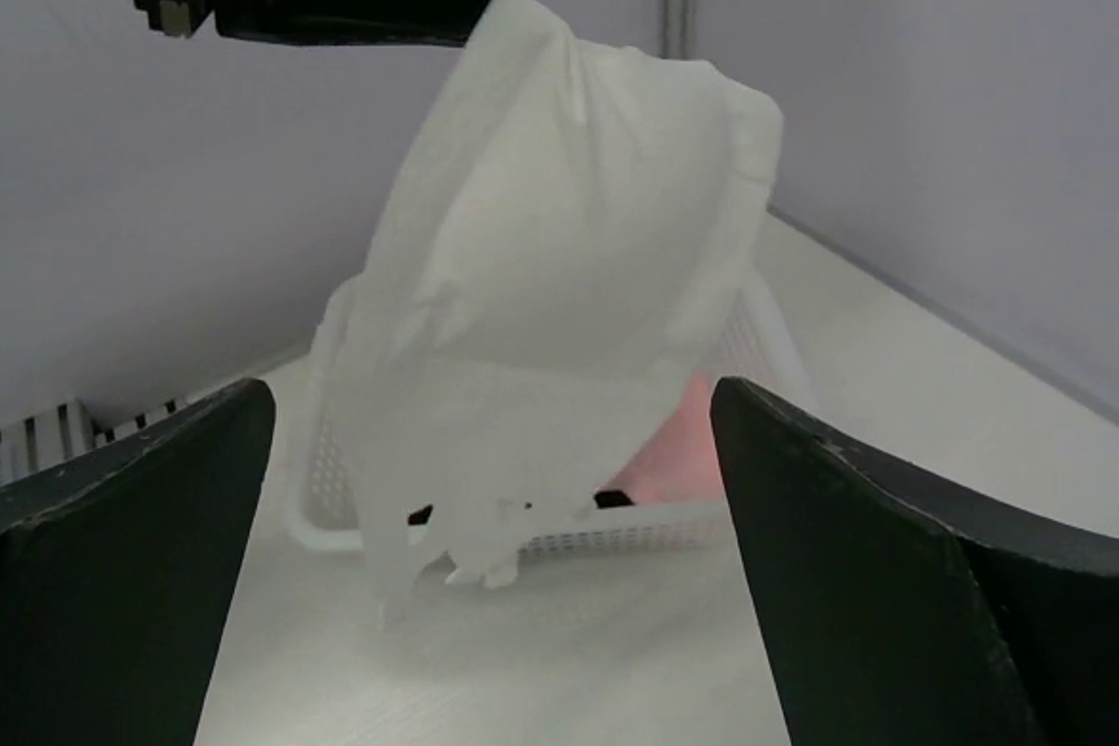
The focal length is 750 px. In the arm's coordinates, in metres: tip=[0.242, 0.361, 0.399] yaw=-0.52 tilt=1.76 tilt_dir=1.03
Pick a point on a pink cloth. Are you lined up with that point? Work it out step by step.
Pink cloth: at (675, 468)
Where the gripper would land if lowered vertically: below the picture
Error right in the picture ≈ 0.100 m
Error up in the picture ≈ 0.252 m
Picture right, in the arm's axes = (cos(yaw), sin(yaw)) = (cos(-0.52), sin(-0.52)) = (0.868, -0.497)
Picture up, in the arm's axes = (-sin(yaw), cos(yaw)) = (0.497, 0.868)
Move = error right · picture right + error up · picture up = 0.100 · (0.868, -0.497) + 0.252 · (0.497, 0.868) = (0.212, 0.169) m
Goal = tip + move = (0.242, 0.361) + (0.212, 0.169) = (0.454, 0.530) m
Distance to move = √(0.212² + 0.169²) = 0.271 m
Lined up (within 0.02 m)? 0.271 ≥ 0.02, so no
